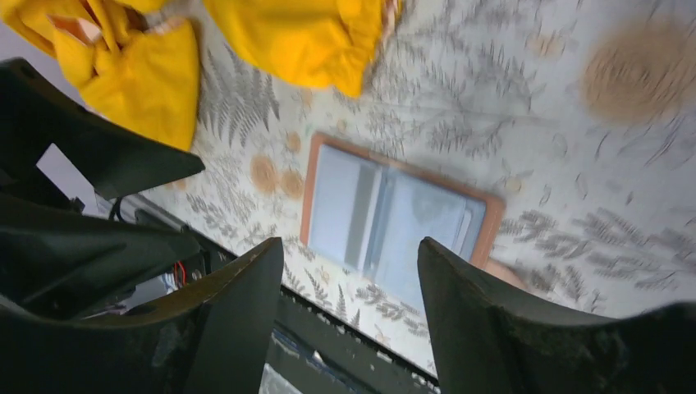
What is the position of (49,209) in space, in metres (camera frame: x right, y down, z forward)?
(-0.140, 0.004, 0.162)

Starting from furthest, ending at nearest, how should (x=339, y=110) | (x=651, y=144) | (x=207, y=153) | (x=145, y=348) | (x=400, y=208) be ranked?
(x=207, y=153) → (x=339, y=110) → (x=400, y=208) → (x=651, y=144) → (x=145, y=348)

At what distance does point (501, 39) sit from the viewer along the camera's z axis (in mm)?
193

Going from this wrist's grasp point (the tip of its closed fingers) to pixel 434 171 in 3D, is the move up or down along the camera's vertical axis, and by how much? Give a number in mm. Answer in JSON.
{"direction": "up", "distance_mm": 38}

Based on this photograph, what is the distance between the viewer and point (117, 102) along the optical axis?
0.446 meters

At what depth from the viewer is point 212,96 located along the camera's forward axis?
14.49 inches

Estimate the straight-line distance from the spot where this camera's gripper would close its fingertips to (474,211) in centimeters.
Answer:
10.9

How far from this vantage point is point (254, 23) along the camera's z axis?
26.2cm

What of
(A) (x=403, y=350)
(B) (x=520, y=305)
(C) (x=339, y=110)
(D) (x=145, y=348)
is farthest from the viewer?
(A) (x=403, y=350)

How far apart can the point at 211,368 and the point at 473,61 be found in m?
0.201

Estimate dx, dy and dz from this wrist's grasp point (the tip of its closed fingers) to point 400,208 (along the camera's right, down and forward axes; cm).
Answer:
(3.5, -1.3, 10.1)

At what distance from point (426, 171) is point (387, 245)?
0.062 m

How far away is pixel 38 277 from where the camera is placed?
16.6 cm

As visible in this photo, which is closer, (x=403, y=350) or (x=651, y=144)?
(x=651, y=144)

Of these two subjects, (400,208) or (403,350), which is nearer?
(400,208)

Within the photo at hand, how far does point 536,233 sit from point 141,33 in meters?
0.452

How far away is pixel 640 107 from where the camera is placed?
0.164 metres

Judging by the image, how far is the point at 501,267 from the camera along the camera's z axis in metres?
0.224

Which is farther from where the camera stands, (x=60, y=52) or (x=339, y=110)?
(x=60, y=52)

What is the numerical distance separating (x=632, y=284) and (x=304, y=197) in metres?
0.234

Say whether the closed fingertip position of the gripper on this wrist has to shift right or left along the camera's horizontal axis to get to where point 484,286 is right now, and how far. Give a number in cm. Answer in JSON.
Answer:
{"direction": "right", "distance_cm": 3.5}

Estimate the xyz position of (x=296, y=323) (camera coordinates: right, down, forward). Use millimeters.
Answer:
(-59, 132, 382)

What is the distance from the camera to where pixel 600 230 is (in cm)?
18.7

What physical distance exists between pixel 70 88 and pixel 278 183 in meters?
0.521

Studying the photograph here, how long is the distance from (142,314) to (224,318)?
1.7cm

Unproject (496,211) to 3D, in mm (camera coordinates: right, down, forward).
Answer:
(89, 6, 218)

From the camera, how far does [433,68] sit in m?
0.219
